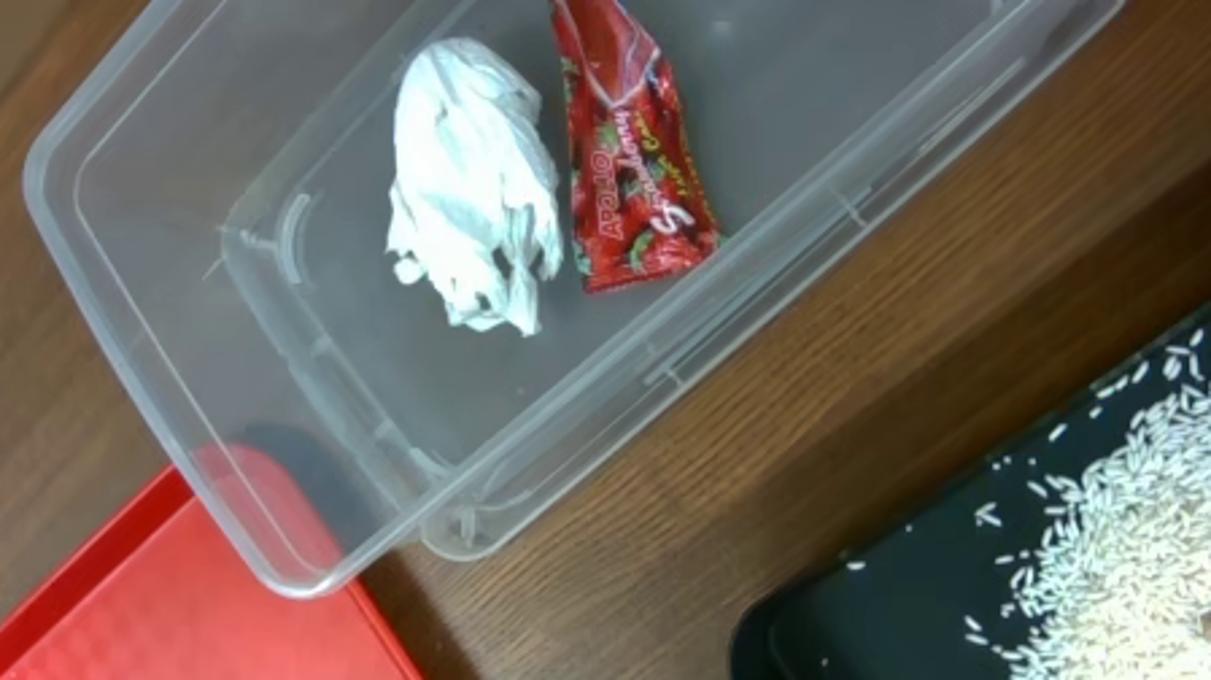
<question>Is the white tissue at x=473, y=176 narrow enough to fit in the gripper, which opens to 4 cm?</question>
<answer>no</answer>
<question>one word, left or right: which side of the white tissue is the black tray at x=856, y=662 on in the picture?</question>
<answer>right</answer>
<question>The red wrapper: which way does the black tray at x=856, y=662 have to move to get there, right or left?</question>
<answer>left</answer>
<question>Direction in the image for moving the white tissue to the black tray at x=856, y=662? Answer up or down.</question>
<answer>down</answer>
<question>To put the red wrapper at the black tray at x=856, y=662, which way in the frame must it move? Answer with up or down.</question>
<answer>down</answer>
